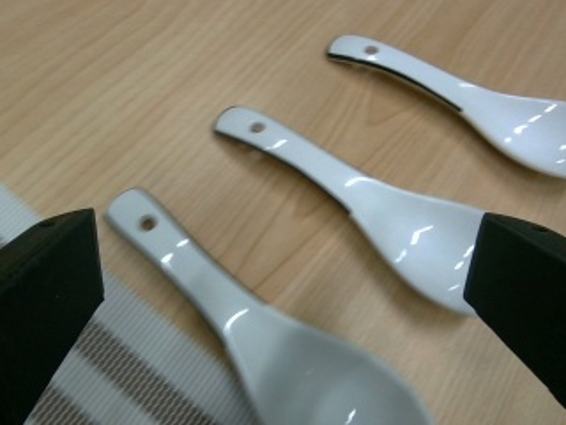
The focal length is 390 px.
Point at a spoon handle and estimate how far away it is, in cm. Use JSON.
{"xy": [138, 218], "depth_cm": 14.5}
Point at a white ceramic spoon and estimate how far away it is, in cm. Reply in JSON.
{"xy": [313, 381], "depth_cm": 12.4}
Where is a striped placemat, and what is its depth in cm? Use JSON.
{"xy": [137, 376], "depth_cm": 12.9}
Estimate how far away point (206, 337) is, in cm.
13.5
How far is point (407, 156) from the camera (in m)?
0.171
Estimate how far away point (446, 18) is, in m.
0.208
